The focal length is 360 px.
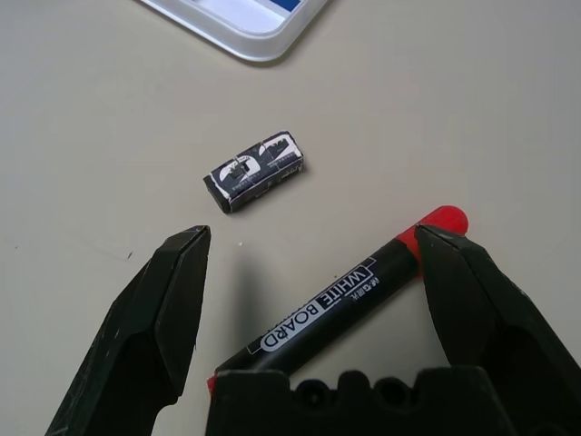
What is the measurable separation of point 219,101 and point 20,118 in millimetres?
90

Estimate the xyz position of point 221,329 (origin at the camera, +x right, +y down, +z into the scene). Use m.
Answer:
(-0.026, 0.045, 0.143)

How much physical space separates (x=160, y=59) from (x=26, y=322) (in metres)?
0.13

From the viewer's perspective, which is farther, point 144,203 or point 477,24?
point 477,24

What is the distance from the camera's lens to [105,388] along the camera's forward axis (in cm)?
6.6

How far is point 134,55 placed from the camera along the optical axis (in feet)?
0.57

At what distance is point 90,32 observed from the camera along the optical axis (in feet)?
0.58

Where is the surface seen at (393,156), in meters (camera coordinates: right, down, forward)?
(0.051, -0.028, 0.167)

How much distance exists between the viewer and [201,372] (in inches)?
5.43

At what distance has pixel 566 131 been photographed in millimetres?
174

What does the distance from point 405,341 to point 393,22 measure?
159mm

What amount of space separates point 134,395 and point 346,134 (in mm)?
135

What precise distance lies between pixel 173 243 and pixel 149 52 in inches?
4.67

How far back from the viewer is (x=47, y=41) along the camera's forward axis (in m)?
0.17

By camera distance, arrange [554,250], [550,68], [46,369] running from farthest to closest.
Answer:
[550,68] > [554,250] > [46,369]

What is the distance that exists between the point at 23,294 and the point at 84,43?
0.12 metres

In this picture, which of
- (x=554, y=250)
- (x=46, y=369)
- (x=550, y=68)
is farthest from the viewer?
(x=550, y=68)

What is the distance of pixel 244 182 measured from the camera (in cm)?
15.2

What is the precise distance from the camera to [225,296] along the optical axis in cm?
14.6

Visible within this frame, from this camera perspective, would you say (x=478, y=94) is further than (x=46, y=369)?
Yes

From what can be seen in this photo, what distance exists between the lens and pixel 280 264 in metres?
0.15

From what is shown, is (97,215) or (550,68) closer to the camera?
(97,215)

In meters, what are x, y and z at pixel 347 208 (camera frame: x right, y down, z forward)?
(0.028, -0.004, 0.159)
